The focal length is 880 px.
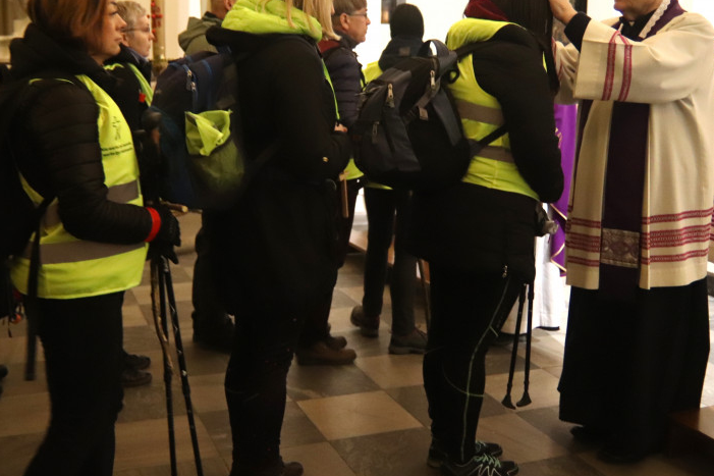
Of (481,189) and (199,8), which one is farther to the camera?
(199,8)

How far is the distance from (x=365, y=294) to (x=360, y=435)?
1184mm

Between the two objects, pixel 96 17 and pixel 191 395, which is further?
pixel 191 395

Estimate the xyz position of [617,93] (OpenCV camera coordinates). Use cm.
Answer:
(84, -47, 281)

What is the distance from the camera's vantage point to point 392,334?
4.19 meters

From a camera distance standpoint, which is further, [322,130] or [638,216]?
[638,216]

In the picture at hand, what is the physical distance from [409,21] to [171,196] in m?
1.96

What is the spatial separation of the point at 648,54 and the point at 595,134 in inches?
15.0

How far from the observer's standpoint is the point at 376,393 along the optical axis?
364cm

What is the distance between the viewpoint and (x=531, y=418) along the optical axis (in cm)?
342

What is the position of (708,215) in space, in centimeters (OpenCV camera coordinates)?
(121, -8, 303)

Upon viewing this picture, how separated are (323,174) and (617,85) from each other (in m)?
1.08

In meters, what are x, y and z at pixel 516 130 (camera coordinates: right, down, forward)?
(0.45, -0.30, 2.48)

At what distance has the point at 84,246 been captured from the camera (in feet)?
6.60

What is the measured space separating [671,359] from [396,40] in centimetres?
181

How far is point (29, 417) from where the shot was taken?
131 inches

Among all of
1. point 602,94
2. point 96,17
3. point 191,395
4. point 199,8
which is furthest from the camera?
point 199,8

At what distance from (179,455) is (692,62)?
216 centimetres

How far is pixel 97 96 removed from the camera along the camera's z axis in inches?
79.7

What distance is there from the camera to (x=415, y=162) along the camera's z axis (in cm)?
252

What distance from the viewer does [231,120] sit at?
7.74 feet

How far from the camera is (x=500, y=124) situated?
2553 millimetres

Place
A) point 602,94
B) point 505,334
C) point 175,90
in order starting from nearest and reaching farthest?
1. point 175,90
2. point 602,94
3. point 505,334
